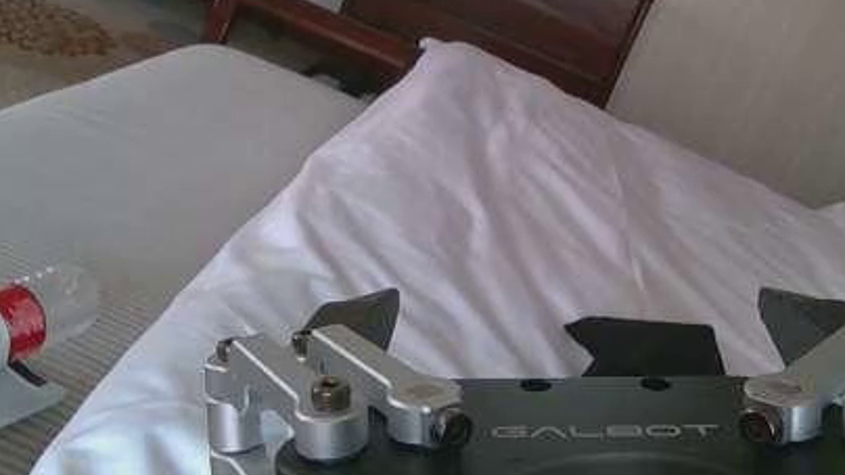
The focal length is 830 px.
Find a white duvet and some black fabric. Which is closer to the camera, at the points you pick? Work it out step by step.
White duvet: at (519, 212), depth ≈ 103.4 cm
Black fabric: at (622, 346), depth ≈ 74.2 cm
Compare the depths: 74.2 < 103.4
Closer to the camera: black fabric
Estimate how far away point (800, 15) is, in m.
3.734
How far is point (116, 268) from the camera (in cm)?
87.0
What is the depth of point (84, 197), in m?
0.978
